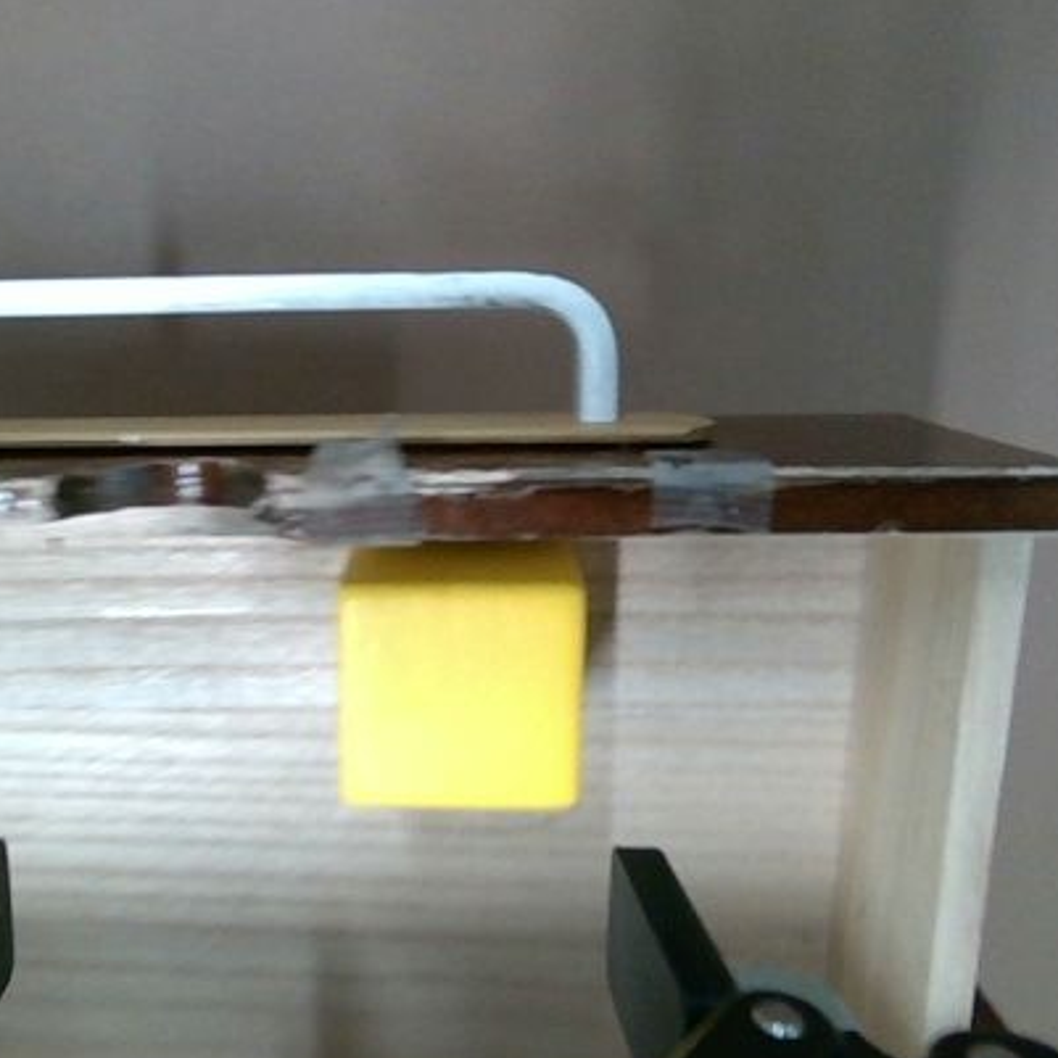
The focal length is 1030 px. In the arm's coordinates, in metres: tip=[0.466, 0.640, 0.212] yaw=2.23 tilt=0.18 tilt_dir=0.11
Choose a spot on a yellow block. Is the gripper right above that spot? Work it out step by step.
Yellow block: pixel (460, 634)
Where the gripper would land: (355, 721)
Gap right in the image ≈ 0.022 m
Gap up in the image ≈ 0.020 m
Image right, in the arm's axes = (cos(yaw), sin(yaw)) = (cos(2.23), sin(2.23)) = (-0.612, 0.790)
Image up, in the arm's axes = (-sin(yaw), cos(yaw)) = (-0.790, -0.612)
Move = gap right × image right + gap up × image up = 0.022 × (-0.612, 0.790) + 0.020 × (-0.790, -0.612) = (-0.029, 0.005) m
New position = tip + move = (0.466, 0.640) + (-0.029, 0.005) = (0.437, 0.645) m
Length of the move = √((-0.029)² + 0.005²) = 0.029 m
Lined up (within 0.02 m)? 0.029 ≥ 0.02, so no
